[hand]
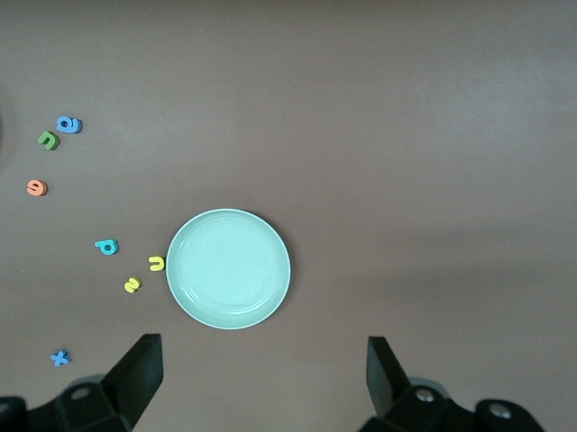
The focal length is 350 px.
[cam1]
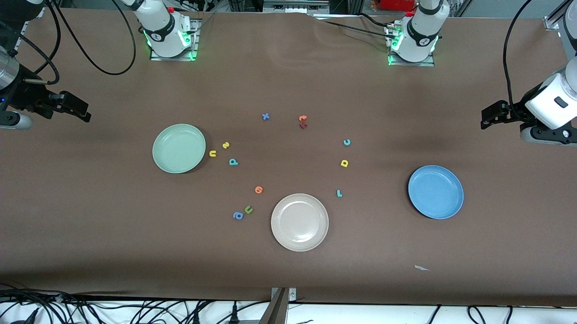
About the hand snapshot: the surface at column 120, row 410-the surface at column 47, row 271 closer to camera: The surface at column 120, row 410
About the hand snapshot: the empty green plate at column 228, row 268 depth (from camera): 573 mm
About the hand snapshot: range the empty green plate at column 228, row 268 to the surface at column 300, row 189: 175 mm
